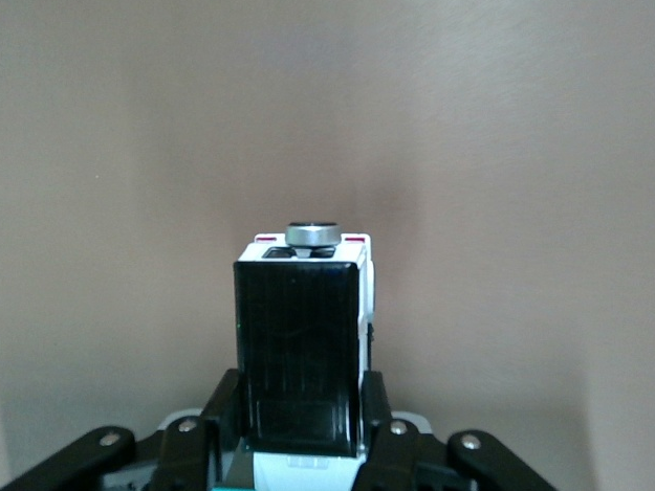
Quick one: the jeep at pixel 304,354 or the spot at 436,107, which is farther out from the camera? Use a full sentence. Of the spot at 436,107 and the jeep at pixel 304,354, the one with the larger depth is the spot at 436,107.
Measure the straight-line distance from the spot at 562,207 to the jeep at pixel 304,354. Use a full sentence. Measured in 3D, the distance from the spot at 562,207 to the jeep at pixel 304,354 is 139 mm.
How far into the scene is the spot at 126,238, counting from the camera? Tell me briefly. The depth of the spot at 126,238 is 222 mm.
